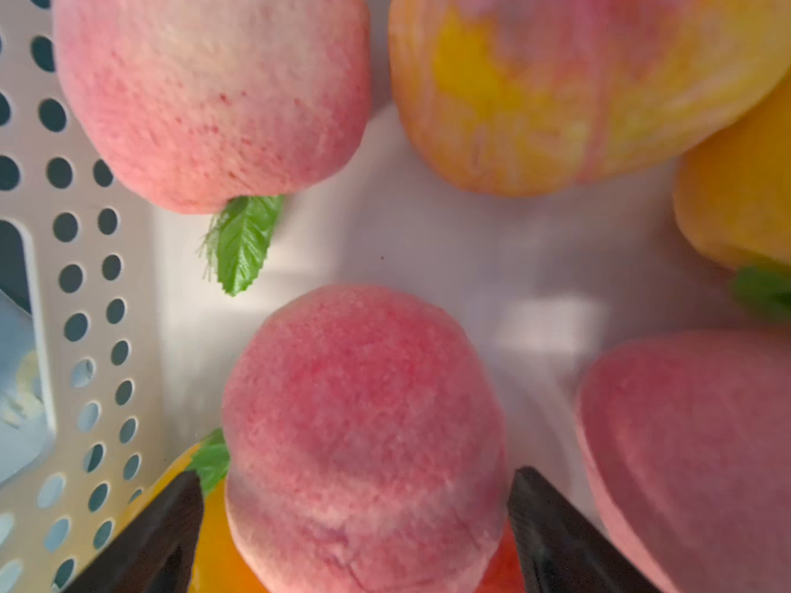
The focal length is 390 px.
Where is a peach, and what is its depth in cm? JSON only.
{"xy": [211, 47], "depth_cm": 7.0}
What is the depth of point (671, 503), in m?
0.085
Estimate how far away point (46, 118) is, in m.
0.109
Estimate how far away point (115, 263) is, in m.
0.136
